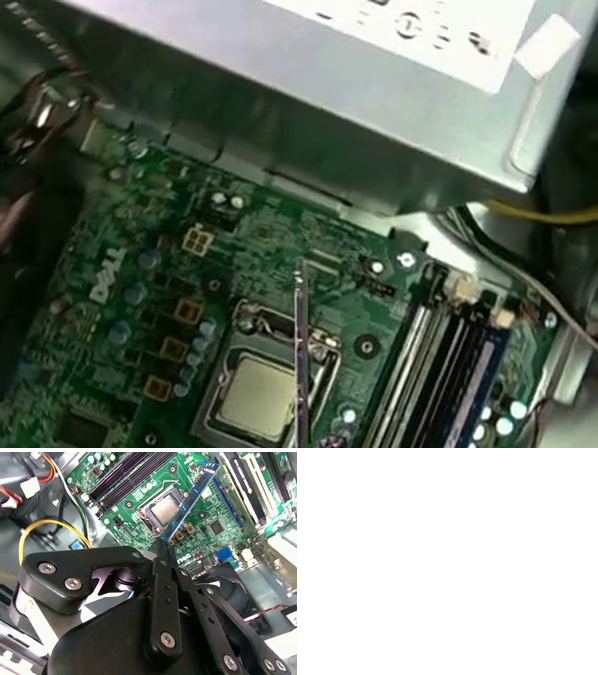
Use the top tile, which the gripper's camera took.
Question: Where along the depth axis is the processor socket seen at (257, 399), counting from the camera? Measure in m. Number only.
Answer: 0.278

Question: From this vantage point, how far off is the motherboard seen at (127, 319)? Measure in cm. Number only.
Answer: 28.1

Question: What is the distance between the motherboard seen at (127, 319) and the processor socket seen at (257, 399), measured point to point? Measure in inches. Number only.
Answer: 2.7

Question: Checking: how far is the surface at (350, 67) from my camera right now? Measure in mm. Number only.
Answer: 149

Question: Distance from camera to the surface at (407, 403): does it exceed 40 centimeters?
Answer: no

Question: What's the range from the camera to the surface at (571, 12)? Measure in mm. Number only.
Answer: 153

